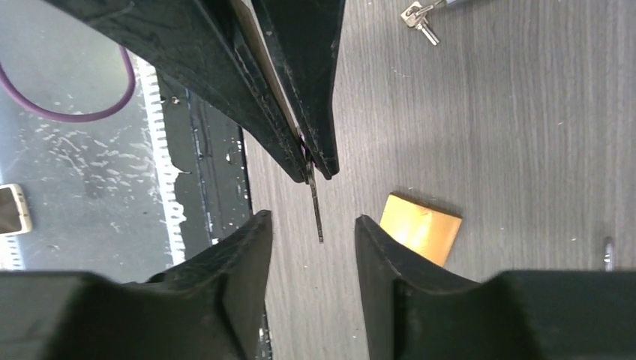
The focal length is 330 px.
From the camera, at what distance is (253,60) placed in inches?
2.84

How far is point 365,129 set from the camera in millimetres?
310

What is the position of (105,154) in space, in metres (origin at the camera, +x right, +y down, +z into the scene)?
(-0.288, -0.036, 0.431)

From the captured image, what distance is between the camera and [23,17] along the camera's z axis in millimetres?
439

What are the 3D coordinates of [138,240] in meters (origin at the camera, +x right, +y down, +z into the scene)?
(-0.247, 0.081, 0.439)

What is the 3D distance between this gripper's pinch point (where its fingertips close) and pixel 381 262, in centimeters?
6.4

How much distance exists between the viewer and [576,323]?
0.03 m

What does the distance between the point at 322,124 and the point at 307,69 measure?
0.80 inches

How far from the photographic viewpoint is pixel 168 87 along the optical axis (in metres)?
0.38

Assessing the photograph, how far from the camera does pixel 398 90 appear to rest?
11.56 inches

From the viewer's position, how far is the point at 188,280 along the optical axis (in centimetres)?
6.9

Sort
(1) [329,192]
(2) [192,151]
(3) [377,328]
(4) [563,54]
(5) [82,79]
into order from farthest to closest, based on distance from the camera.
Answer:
(5) [82,79], (2) [192,151], (1) [329,192], (4) [563,54], (3) [377,328]

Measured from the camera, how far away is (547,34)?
24.8cm

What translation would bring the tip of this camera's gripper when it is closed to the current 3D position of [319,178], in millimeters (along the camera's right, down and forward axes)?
(2, -20, 186)

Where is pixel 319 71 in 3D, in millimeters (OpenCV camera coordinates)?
(0, -25, 73)

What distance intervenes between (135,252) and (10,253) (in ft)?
0.97

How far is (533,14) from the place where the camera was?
0.25 meters

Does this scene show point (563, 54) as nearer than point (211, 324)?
No

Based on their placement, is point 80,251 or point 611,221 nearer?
point 611,221

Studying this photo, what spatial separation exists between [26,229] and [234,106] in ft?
2.07

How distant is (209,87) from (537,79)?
278 mm

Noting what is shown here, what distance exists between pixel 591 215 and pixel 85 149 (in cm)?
57.7

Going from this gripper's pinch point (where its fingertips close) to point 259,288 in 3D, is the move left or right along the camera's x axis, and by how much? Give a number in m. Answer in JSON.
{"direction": "left", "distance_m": 0.019}

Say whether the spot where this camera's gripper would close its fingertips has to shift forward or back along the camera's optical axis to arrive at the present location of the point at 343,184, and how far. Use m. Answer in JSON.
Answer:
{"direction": "forward", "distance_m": 0.178}

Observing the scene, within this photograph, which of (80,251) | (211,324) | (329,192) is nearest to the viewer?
(211,324)

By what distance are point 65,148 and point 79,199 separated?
0.07 metres

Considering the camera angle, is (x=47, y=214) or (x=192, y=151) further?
(x=47, y=214)
